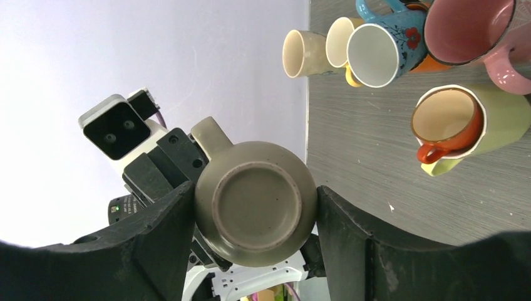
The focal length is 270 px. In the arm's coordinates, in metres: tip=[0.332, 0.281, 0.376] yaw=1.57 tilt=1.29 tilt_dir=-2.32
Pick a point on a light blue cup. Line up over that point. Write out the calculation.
Light blue cup: pixel (386, 46)
Spot straight below the gripper: right of the image
Gap right in the image ≈ -0.134 m
Gap up in the image ≈ 0.119 m
Image right, in the arm's axes = (cos(yaw), sin(yaw)) = (cos(1.57), sin(1.57)) = (0.001, 1.000)
Image up, in the arm's axes = (-sin(yaw), cos(yaw)) = (-1.000, 0.001)
Move = gap right × image right + gap up × image up = -0.134 × (0.001, 1.000) + 0.119 × (-1.000, 0.001) = (-0.119, -0.134) m
Goal = tip + move = (0.332, 0.281) + (-0.119, -0.134) = (0.213, 0.147) m
Length of the move = √((-0.119)² + (-0.134)²) = 0.179 m
Lined up already (within 0.02 m)? 0.179 ≥ 0.02, so no
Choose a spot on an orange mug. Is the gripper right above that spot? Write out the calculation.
Orange mug: pixel (447, 117)
Spot straight below the gripper: right of the image
Gap right in the image ≈ -0.062 m
Gap up in the image ≈ 0.034 m
Image right, in the arm's axes = (cos(yaw), sin(yaw)) = (cos(1.57), sin(1.57)) = (0.001, 1.000)
Image up, in the arm's axes = (-sin(yaw), cos(yaw)) = (-1.000, 0.001)
Move = gap right × image right + gap up × image up = -0.062 × (0.001, 1.000) + 0.034 × (-1.000, 0.001) = (-0.034, -0.062) m
Goal = tip + move = (0.332, 0.281) + (-0.034, -0.062) = (0.298, 0.219) m
Length of the move = √((-0.034)² + (-0.062)²) = 0.071 m
Lined up (within 0.02 m)? 0.071 ≥ 0.02, so no
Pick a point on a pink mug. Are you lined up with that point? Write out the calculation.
Pink mug: pixel (476, 29)
Spot straight below the gripper: right of the image
Gap right in the image ≈ -0.065 m
Gap up in the image ≈ 0.128 m
Image right, in the arm's axes = (cos(yaw), sin(yaw)) = (cos(1.57), sin(1.57)) = (0.001, 1.000)
Image up, in the arm's axes = (-sin(yaw), cos(yaw)) = (-1.000, 0.001)
Move = gap right × image right + gap up × image up = -0.065 × (0.001, 1.000) + 0.128 × (-1.000, 0.001) = (-0.128, -0.065) m
Goal = tip + move = (0.332, 0.281) + (-0.128, -0.065) = (0.204, 0.216) m
Length of the move = √((-0.128)² + (-0.065)²) = 0.144 m
Lined up (within 0.02 m)? 0.144 ≥ 0.02, so no
